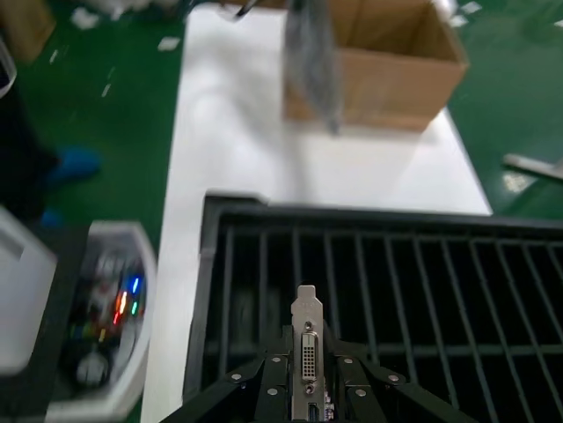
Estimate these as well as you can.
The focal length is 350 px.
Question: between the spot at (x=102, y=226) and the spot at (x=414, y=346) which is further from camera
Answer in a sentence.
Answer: Between the spot at (x=102, y=226) and the spot at (x=414, y=346), the more distant from the lens is the spot at (x=102, y=226).

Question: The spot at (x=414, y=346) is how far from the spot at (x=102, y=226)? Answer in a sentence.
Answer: Measured point to point, the spot at (x=102, y=226) and the spot at (x=414, y=346) are 37.8 inches apart.

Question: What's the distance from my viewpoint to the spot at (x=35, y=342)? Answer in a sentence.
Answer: Judging by eye, the spot at (x=35, y=342) is 33.5 inches from the camera.

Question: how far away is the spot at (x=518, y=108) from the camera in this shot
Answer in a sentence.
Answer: The distance between the lens and the spot at (x=518, y=108) is 78.5 inches.

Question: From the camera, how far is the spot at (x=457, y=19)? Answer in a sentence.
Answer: The spot at (x=457, y=19) sits 97.3 inches from the camera.

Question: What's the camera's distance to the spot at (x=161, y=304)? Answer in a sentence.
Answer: From where the picture was taken, the spot at (x=161, y=304) is about 19.2 inches away.

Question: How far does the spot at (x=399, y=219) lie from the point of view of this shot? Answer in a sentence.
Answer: The picture puts the spot at (x=399, y=219) at a depth of 17.1 inches.

